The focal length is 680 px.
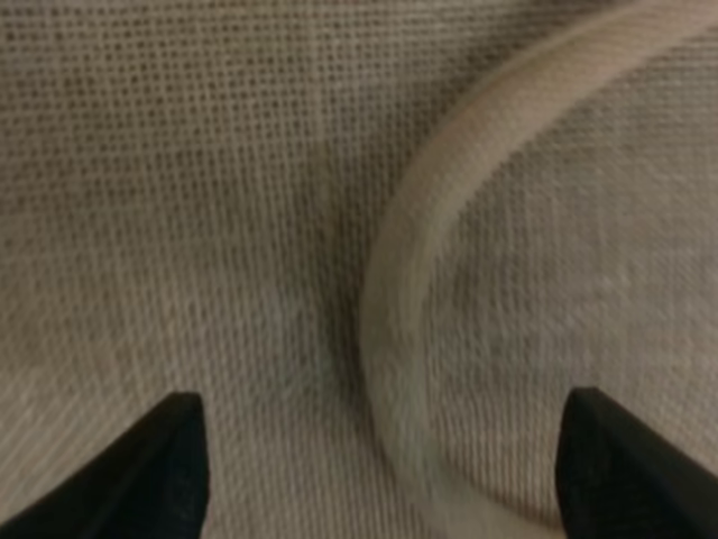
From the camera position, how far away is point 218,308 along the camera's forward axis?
150mm

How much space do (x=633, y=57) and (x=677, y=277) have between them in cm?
5.2

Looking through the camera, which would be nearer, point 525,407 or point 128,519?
point 128,519

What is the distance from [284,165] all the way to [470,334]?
5.7cm

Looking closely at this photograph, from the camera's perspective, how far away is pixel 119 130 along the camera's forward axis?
0.453ft

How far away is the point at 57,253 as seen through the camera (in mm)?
143

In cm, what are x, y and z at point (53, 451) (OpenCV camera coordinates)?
(-7.1, 4.0, 15.5)

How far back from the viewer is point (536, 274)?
0.155 metres

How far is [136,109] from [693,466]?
11.7cm

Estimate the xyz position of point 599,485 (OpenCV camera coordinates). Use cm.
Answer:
(3.6, 3.3, 10.6)

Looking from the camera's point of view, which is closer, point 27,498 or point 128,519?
point 128,519

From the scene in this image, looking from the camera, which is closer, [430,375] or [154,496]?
[154,496]

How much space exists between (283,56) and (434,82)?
31mm

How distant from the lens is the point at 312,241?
5.83 inches

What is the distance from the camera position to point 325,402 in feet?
0.521

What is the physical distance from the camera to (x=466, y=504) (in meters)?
0.167

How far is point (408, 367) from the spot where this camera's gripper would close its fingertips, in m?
0.032

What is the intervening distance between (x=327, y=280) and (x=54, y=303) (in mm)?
58

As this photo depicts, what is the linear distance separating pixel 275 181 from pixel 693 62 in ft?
0.300

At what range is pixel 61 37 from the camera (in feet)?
0.434

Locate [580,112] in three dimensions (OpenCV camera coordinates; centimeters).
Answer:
(4.6, -3.4, 14.6)

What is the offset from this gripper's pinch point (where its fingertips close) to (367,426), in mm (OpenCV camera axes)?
(-3, 6, 38)

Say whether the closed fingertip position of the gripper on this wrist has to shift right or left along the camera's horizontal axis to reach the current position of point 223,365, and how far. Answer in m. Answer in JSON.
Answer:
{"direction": "left", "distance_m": 0.035}

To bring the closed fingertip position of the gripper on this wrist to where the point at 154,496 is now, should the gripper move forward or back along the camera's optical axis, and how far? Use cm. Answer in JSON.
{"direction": "back", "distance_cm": 2.7}

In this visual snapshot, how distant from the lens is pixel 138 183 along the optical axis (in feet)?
0.463
